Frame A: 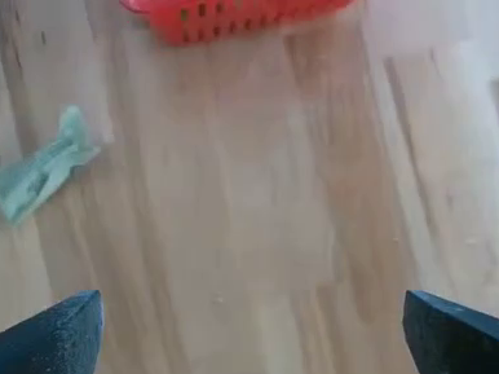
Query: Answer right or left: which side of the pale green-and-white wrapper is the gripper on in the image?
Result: right
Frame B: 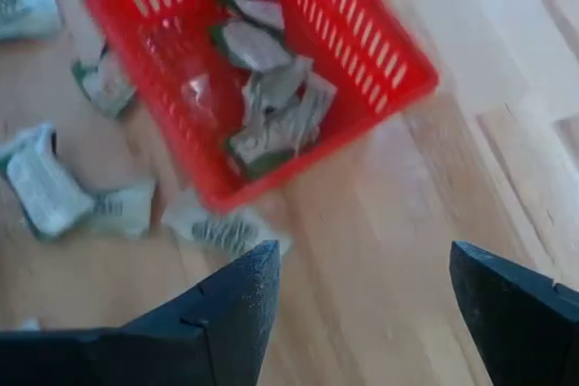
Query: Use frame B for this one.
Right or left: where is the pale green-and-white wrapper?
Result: left
